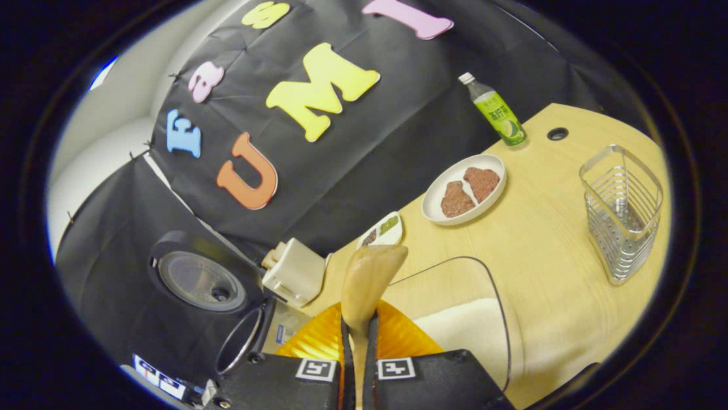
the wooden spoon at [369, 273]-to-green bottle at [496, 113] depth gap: 22.4 cm
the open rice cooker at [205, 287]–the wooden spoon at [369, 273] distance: 38.6 cm
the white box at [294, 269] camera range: 50.4 cm
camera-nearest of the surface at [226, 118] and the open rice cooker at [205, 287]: the open rice cooker at [205, 287]
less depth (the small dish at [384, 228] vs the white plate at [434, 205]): the white plate
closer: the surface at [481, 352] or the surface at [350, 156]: the surface at [481, 352]
